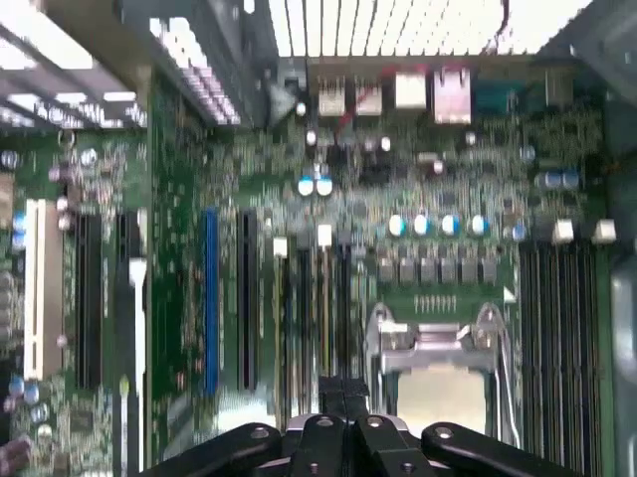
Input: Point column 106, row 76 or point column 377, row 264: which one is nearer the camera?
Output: point column 106, row 76
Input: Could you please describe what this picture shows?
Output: A black gripper reaches over green circuit boards inside a computer case, with a processor in a metal socket, long slots and many small electronic parts in view.
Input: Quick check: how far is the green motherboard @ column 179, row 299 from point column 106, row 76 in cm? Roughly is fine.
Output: 10
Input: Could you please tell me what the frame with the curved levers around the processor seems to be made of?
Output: Shiny metal
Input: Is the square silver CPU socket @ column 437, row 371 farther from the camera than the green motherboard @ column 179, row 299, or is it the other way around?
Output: square silver CPU socket
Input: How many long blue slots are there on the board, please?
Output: One
